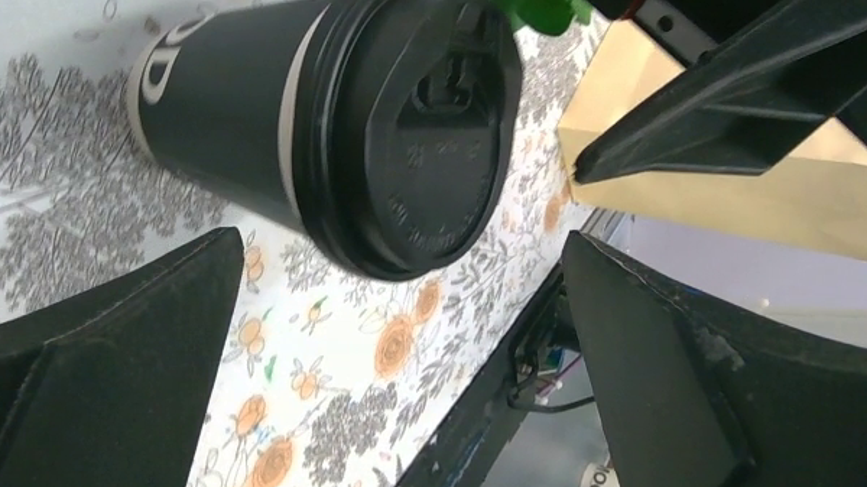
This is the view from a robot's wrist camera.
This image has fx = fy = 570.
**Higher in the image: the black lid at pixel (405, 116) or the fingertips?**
the black lid at pixel (405, 116)

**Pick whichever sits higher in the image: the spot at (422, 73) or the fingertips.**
the spot at (422, 73)

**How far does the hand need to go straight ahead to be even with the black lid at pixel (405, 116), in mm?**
18 millimetres

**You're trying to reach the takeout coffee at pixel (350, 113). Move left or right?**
left

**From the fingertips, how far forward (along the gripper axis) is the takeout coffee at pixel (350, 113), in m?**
0.011 metres

